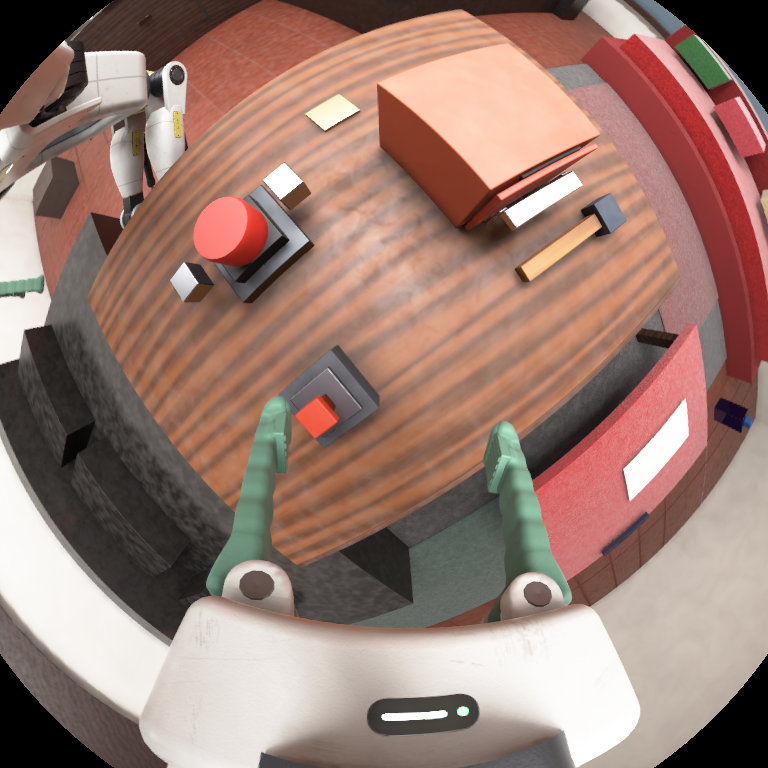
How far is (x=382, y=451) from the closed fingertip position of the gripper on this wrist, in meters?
0.283

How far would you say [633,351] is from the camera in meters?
1.146

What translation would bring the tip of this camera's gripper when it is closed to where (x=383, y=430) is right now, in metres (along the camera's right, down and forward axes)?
(-0.005, 0.042, 0.263)

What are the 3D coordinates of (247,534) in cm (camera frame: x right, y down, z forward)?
(-4.2, 4.6, 7.2)

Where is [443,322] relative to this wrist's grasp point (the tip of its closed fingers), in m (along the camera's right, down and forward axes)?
(0.081, -0.119, 0.220)

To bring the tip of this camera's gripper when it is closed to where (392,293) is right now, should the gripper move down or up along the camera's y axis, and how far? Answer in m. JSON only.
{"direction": "up", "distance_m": 0.158}

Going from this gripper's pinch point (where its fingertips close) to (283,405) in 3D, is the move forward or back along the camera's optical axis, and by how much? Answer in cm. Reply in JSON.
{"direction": "back", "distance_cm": 1.9}

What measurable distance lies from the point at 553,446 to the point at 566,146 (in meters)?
1.423

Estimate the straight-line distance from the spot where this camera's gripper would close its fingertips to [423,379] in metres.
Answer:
0.250

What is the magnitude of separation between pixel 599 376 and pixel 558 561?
0.967 meters

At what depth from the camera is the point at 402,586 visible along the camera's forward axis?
43.61 inches

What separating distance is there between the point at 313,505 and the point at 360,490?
9.8 centimetres

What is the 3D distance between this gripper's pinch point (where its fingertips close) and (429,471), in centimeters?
31.3

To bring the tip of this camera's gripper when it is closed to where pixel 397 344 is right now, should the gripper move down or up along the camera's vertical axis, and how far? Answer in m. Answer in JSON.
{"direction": "up", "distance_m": 0.087}

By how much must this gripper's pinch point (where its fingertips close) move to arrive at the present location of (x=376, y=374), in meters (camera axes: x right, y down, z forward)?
(-0.016, -0.044, 0.240)

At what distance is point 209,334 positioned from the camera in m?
0.399

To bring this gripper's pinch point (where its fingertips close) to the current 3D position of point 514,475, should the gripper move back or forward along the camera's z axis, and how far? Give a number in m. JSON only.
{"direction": "back", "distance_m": 0.053}

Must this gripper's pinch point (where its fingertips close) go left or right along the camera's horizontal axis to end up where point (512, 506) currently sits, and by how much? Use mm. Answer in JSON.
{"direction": "right", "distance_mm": 51}

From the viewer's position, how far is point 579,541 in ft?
3.211

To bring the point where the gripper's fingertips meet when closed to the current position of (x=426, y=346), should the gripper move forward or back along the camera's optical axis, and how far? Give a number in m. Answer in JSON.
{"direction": "forward", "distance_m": 0.229}
